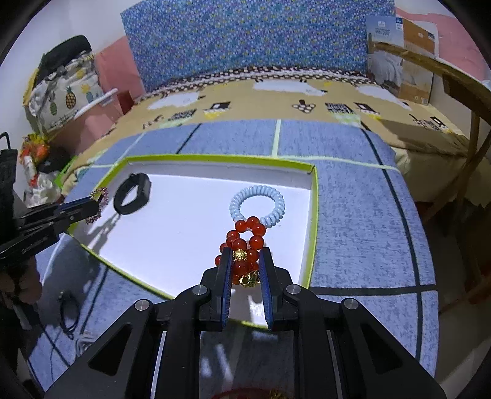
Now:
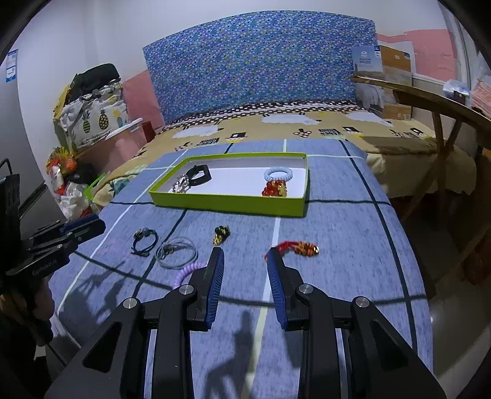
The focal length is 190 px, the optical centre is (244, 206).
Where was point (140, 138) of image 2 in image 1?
[114, 111]
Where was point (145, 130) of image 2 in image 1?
[121, 102]
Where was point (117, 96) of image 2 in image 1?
[87, 69]
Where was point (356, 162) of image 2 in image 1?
[392, 180]
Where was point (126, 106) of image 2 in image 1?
[98, 78]
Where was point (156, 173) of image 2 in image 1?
[101, 174]
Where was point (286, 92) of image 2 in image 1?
[285, 55]
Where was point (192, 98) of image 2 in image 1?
[175, 62]
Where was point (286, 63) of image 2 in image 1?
[287, 23]
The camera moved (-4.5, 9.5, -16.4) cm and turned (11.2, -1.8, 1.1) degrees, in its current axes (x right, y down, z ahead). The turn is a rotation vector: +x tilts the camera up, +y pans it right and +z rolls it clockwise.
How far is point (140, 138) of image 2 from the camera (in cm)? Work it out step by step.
Match in image 1: (114, 111)
Lens distortion: too large to triangulate
Depth ≈ 115.4 cm
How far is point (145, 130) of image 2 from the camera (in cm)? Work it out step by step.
Match in image 1: (121, 102)
Lens distortion: too large to triangulate
Depth ≈ 129.4 cm
